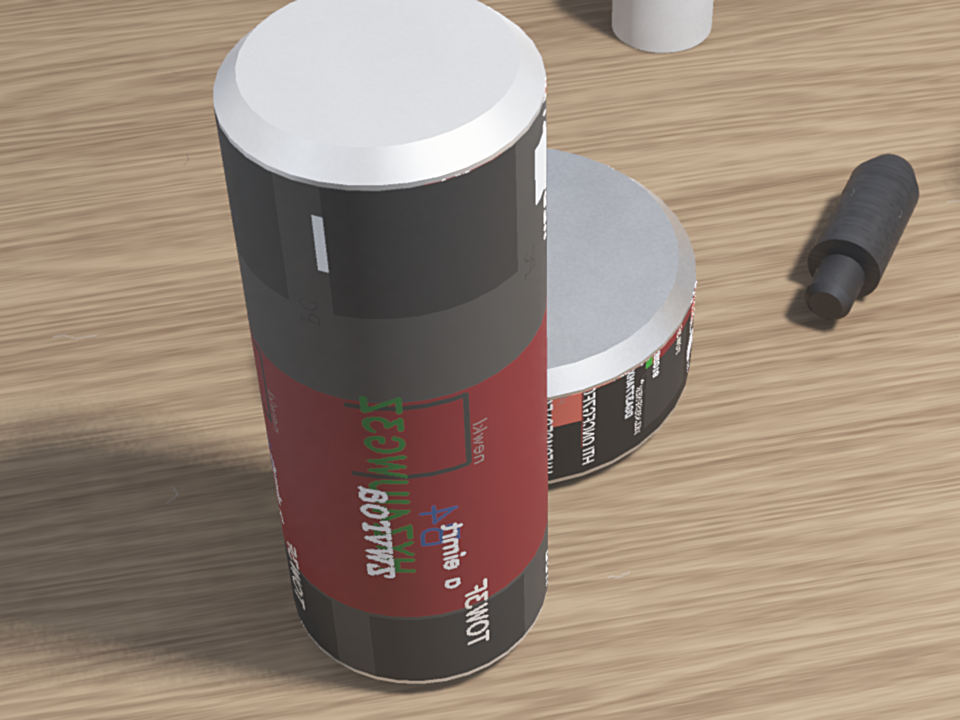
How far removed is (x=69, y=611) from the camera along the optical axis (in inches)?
14.85

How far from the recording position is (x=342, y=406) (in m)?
0.303

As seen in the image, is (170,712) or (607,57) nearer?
(170,712)

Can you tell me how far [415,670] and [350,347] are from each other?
8.8 cm

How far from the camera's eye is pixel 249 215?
286 mm

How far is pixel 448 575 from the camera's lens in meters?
0.335

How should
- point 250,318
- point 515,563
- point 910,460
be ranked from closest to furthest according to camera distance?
point 250,318 < point 515,563 < point 910,460

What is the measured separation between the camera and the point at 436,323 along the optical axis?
11.42 inches

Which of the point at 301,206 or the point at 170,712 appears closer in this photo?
the point at 301,206

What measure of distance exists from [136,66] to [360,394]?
9.77 inches

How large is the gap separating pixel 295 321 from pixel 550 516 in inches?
4.53

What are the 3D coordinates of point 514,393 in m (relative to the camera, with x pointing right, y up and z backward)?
(0.006, -0.006, -0.313)

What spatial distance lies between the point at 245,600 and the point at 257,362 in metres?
0.079

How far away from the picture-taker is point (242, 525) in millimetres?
393

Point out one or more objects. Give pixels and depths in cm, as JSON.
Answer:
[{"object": "plug", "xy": [861, 235], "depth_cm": 42.8}]

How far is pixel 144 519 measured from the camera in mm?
395

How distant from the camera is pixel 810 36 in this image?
0.518 meters

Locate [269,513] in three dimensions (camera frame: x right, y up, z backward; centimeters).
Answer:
(-4.6, -3.4, -39.5)
